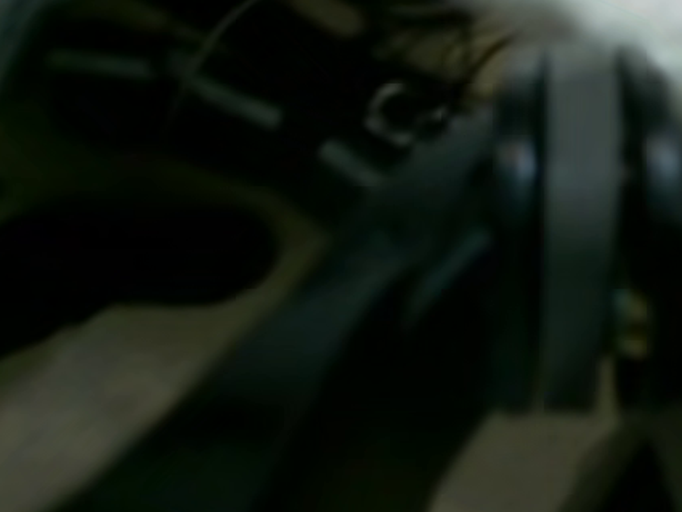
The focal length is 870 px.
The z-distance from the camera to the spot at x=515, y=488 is 993 mm.
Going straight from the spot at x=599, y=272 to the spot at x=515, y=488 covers 952 mm.
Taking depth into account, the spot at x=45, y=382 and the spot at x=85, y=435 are 71 mm apart.
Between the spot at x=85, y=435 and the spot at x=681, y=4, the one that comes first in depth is the spot at x=681, y=4.
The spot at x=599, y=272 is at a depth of 92 mm.
